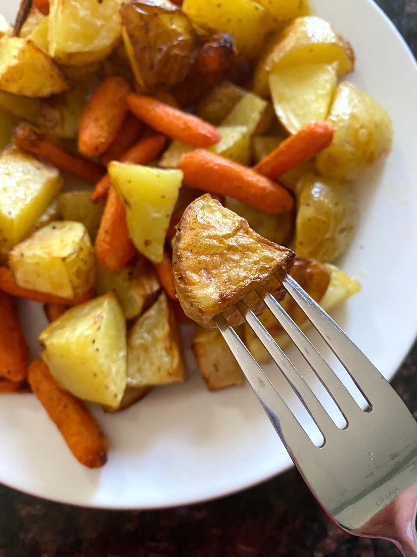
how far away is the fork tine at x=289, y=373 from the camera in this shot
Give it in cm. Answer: Looks like 16.3 cm.
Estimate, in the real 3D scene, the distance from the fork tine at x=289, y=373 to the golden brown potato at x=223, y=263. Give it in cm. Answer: Somewhere around 3.1 cm.
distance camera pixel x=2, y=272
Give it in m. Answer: 0.243 m, roughly.
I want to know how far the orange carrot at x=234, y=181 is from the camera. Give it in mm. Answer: About 236 mm.
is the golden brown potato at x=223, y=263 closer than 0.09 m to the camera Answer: nope
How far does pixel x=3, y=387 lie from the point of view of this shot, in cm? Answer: Pixel x=3, y=387 sits about 24.4 cm away.
